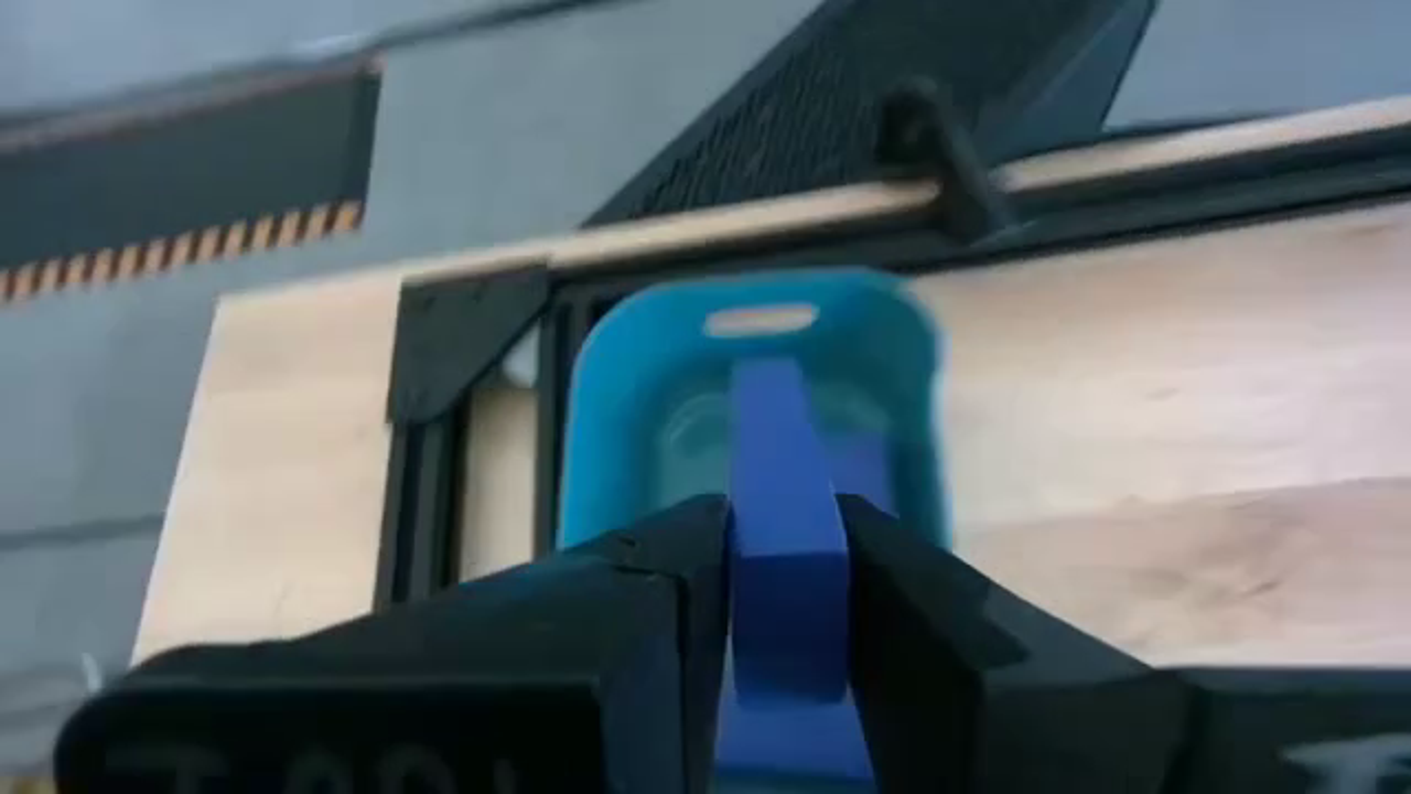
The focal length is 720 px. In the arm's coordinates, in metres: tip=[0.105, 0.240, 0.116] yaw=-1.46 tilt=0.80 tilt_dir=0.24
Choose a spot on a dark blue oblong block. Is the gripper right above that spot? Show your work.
Dark blue oblong block: pixel (777, 519)
Spot straight below the gripper: (779, 528)
Error right in the picture ≈ 0.000 m
Error up in the picture ≈ -0.004 m
Picture right, in the arm's axes = (cos(yaw), sin(yaw)) = (cos(-1.46), sin(-1.46)) = (0.111, -0.994)
Picture up, in the arm's axes = (-sin(yaw), cos(yaw)) = (0.994, 0.111)
Move = error right × picture right + error up × picture up = 0.000 × (0.111, -0.994) + (-0.004) × (0.994, 0.111) = (-0.004, 0.000) m
Goal = tip + move = (0.105, 0.240) + (-0.004, 0.000) = (0.101, 0.240) m
Distance to move = √((-0.004)² + 0.000²) = 0.004 m
Lined up (within 0.02 m)? 0.004 < 0.02, so yes
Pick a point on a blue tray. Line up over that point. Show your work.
Blue tray: pixel (629, 398)
Spot straight below the gripper: (779, 528)
Error right in the picture ≈ -0.051 m
Error up in the picture ≈ 0.070 m
Picture right, in the arm's axes = (cos(yaw), sin(yaw)) = (cos(-1.46), sin(-1.46)) = (0.111, -0.994)
Picture up, in the arm's axes = (-sin(yaw), cos(yaw)) = (0.994, 0.111)
Move = error right × picture right + error up × picture up = -0.051 × (0.111, -0.994) + 0.070 × (0.994, 0.111) = (0.064, 0.058) m
Goal = tip + move = (0.105, 0.240) + (0.064, 0.058) = (0.169, 0.298) m
Distance to move = √(0.064² + 0.058²) = 0.086 m
Lined up before the move (within 0.02 m)? 0.086 ≥ 0.02, so no
